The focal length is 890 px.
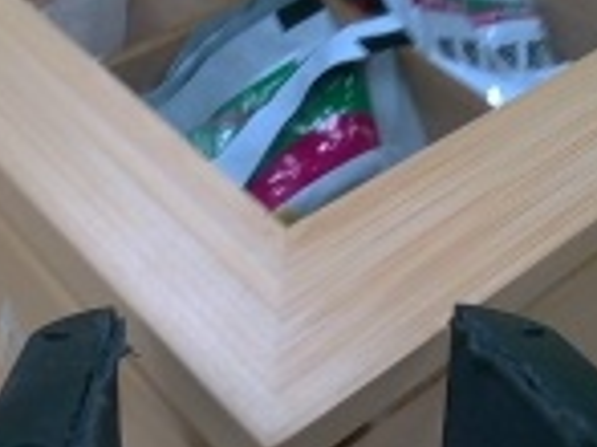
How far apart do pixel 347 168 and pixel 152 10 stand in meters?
0.089

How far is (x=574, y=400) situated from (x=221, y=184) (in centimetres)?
6.3

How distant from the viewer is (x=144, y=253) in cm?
11.3

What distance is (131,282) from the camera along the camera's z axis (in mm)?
107

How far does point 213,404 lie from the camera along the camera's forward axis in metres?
0.103

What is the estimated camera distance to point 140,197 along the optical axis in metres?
0.122

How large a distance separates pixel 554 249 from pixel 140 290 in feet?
0.187

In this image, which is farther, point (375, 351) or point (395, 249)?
point (395, 249)

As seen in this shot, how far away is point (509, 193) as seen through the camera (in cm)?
13.1

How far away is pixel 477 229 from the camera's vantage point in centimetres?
12.6

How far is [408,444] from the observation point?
122 mm

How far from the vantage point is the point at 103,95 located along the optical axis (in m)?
0.126

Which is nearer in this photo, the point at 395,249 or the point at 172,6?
the point at 395,249

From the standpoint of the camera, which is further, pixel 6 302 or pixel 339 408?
pixel 6 302

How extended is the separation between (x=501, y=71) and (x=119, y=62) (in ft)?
0.290

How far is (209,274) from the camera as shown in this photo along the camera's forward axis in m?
0.114

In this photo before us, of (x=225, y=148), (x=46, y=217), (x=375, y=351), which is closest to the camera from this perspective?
(x=375, y=351)

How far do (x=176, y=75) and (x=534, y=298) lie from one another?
0.073 meters

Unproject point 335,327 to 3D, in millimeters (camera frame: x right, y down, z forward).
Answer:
(4, 13, 109)

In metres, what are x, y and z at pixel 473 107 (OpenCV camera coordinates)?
(0.029, -0.019, 0.158)

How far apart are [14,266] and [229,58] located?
0.057m

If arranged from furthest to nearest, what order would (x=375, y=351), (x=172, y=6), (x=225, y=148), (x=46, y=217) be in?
(x=172, y=6)
(x=225, y=148)
(x=46, y=217)
(x=375, y=351)

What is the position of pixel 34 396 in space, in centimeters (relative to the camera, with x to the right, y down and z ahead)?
(-2.3, 1.5, 7.5)
